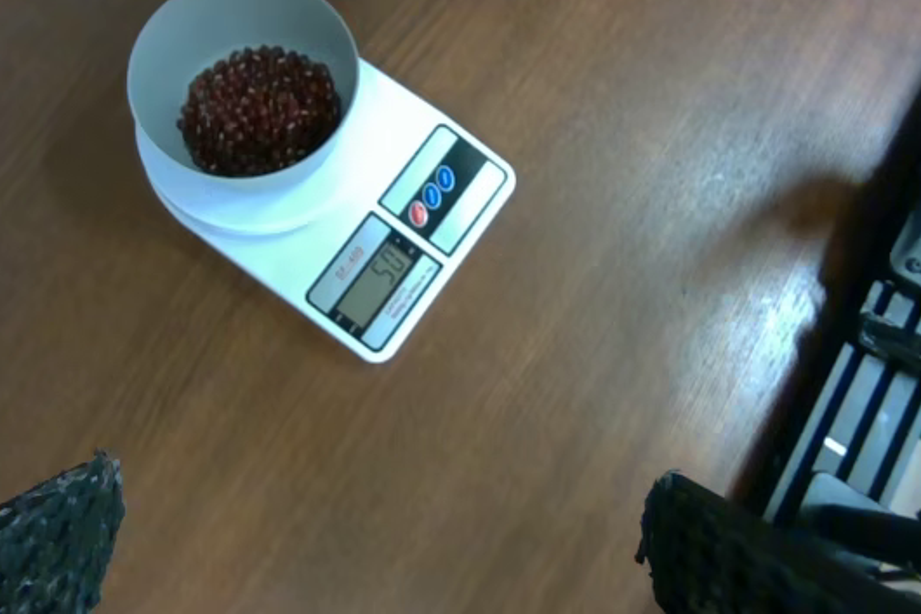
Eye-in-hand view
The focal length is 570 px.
### Along the gripper's pointing direction, how far is the fingertip plane from the bowl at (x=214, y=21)?
A: 13 centimetres B: 133 centimetres C: 29 centimetres D: 62 centimetres
C

### Determine the lateral and vertical displacement of the end effector required to align it with the bowl in the tool frame.
A: left: 10 centimetres; down: 8 centimetres B: left: 10 centimetres; up: 8 centimetres C: right: 10 centimetres; down: 8 centimetres D: right: 10 centimetres; up: 8 centimetres
B

### Is the separation between the display and the tool tip below 47 centimetres?
A: Yes B: No
A

### What lateral correction lines the TCP up with the white scale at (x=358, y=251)? Round it.
Left: 2 centimetres.

